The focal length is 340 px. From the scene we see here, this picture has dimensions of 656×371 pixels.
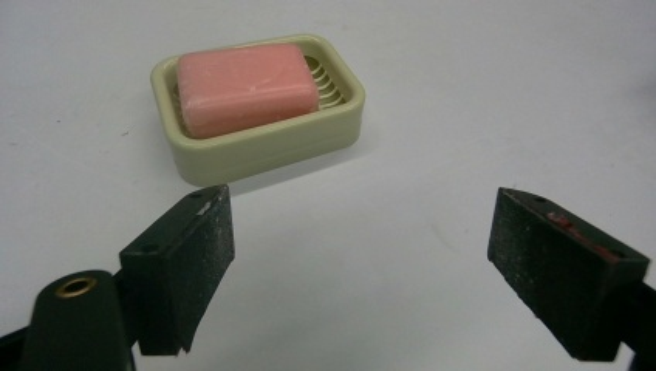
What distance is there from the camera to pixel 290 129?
19.1cm

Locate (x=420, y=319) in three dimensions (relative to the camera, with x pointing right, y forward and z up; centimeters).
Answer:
(4.6, 17.0, -6.8)

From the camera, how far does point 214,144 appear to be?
7.02 inches

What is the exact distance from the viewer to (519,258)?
3.37 inches

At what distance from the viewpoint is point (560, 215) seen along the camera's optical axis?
0.254 ft

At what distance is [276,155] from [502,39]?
10.60 inches

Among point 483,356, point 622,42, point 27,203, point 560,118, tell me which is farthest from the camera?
point 622,42

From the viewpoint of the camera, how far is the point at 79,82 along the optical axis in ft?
0.777

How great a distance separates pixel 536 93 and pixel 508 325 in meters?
0.207

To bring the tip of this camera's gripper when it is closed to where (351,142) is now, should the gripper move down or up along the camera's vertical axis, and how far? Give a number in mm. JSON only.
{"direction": "up", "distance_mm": 36}

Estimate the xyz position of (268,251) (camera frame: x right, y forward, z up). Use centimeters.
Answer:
(-3.2, 18.1, -3.5)

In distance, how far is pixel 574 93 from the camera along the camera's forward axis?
0.292 metres

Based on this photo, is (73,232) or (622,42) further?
(622,42)

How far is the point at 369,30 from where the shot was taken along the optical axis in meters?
0.311

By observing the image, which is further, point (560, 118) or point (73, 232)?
point (560, 118)

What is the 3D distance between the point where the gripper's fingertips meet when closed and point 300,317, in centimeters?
8.0

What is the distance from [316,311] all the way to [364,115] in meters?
0.144

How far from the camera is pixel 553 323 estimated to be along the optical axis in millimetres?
76

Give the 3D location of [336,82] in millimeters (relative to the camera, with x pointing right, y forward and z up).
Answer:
(6, 229, 70)

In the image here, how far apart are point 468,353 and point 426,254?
2.06 inches

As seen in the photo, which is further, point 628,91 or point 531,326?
point 628,91

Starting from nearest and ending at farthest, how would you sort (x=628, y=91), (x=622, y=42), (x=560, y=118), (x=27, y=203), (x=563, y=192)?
(x=27, y=203) → (x=563, y=192) → (x=560, y=118) → (x=628, y=91) → (x=622, y=42)

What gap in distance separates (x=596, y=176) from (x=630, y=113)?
0.101 meters

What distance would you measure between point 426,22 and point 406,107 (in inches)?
5.15

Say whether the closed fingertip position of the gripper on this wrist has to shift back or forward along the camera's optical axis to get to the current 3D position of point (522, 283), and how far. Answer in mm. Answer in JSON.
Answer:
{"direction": "back", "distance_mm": 28}

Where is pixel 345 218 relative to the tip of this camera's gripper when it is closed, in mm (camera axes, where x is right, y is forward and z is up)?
(1, 84, -12)

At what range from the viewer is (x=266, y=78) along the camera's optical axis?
0.193 m
